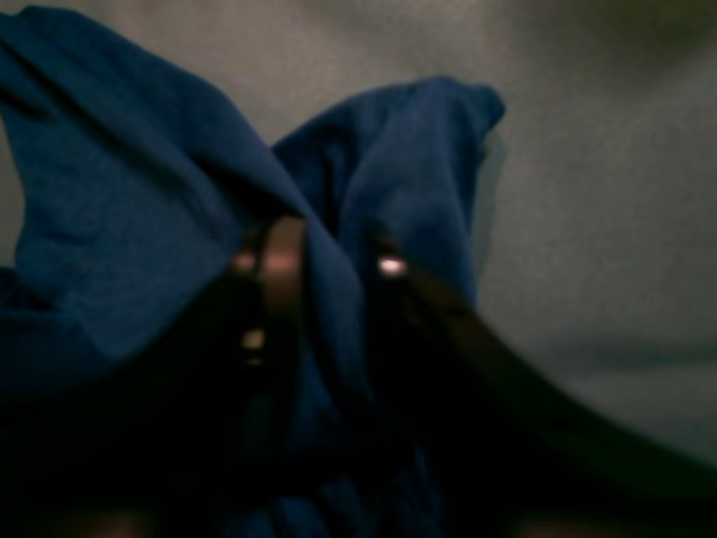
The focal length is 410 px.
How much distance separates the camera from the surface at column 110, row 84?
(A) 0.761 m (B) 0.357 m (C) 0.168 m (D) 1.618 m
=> (C)
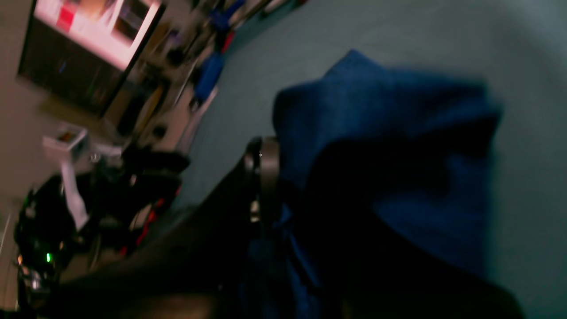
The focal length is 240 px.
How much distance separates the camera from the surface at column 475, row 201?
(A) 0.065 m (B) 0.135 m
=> (B)
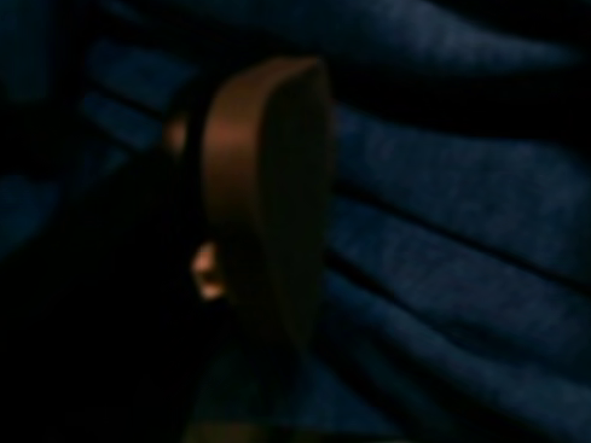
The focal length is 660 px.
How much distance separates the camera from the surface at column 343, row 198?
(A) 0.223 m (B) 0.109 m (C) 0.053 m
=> (B)
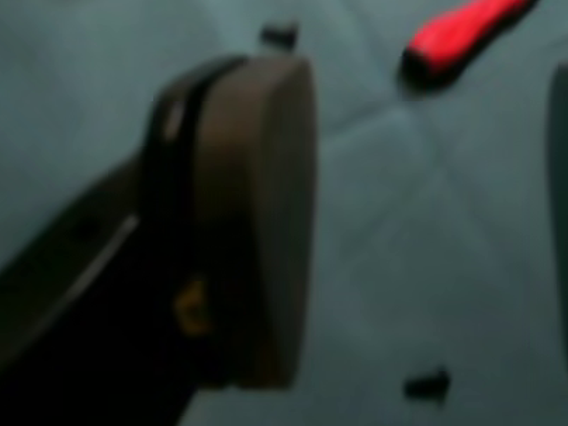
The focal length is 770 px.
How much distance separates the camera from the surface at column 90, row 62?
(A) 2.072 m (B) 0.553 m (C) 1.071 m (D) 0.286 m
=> (D)
